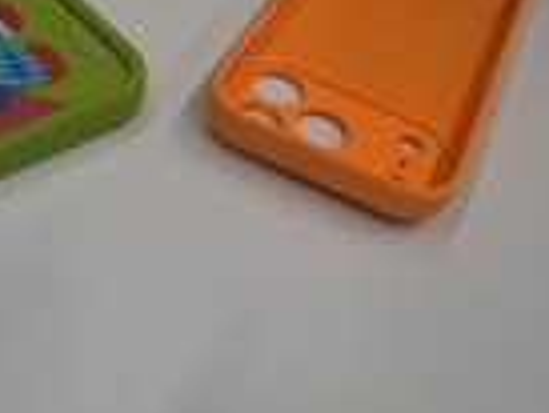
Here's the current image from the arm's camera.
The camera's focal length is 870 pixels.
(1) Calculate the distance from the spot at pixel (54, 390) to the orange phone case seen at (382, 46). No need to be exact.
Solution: Close to 17 cm.
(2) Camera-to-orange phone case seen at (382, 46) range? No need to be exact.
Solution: 31 cm.
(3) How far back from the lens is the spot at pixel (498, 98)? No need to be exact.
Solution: 32 cm or so.
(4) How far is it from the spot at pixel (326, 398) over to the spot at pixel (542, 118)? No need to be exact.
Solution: It's about 14 cm.
